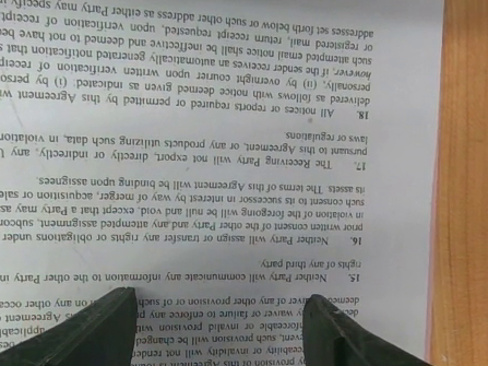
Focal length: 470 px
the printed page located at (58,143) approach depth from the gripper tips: 0.034m
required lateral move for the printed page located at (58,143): Left
